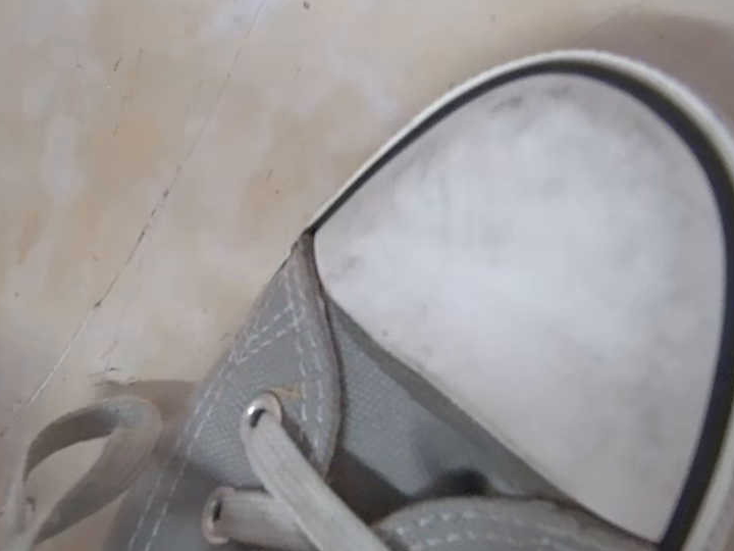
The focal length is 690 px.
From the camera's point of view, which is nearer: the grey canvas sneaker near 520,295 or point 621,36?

grey canvas sneaker near 520,295

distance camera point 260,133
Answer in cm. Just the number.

17.5

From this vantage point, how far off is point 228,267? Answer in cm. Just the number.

16.9

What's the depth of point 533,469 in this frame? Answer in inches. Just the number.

4.2

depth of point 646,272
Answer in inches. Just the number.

4.4

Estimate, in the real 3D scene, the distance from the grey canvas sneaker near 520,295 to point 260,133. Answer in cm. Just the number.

8.7

